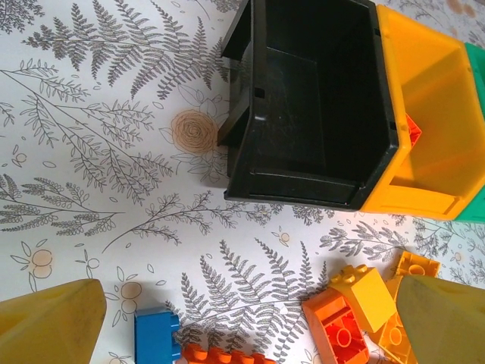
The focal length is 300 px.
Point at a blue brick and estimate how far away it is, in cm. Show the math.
Pixel: (155, 334)
Edge pixels: (134, 336), (173, 336)
Size in pixels = 173 − 134 = 39 px
Physical size ≈ 2.2 cm
Depth = focal length × physical size / size in pixels = 300 × 2.2 / 39 = 16.9 cm
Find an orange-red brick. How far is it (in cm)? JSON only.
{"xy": [341, 326], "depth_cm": 22.5}
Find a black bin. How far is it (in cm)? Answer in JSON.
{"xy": [379, 91], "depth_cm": 23.3}
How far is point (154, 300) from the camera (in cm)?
20.0
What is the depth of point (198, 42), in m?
0.272
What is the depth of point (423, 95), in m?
0.331
